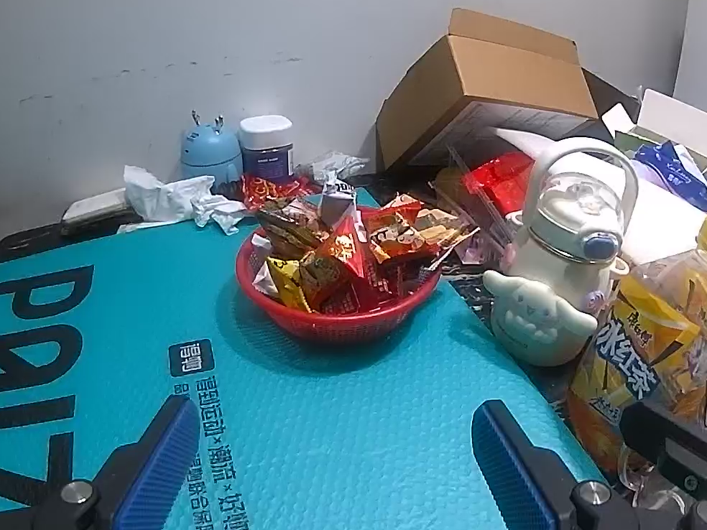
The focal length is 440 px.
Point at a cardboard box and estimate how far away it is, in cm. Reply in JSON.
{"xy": [495, 70], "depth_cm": 44.4}
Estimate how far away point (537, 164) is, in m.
0.288
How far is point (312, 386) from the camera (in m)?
0.343
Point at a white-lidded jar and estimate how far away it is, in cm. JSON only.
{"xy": [263, 136], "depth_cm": 55.1}
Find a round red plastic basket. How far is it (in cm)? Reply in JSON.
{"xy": [359, 327], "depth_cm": 33.7}
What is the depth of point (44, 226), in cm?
55.9
